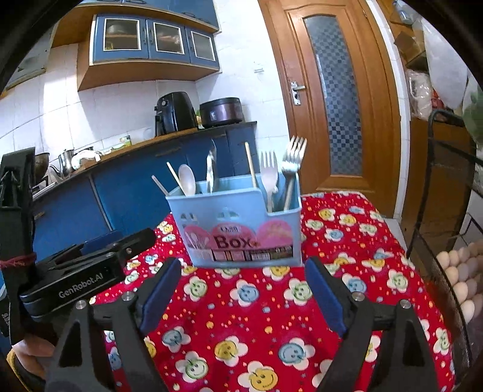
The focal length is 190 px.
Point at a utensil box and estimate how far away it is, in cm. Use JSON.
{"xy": [227, 228], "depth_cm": 24.0}
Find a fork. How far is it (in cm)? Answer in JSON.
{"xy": [269, 169], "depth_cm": 26.4}
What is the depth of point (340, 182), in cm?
125.4
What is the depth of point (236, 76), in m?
1.230
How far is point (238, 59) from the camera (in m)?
1.138
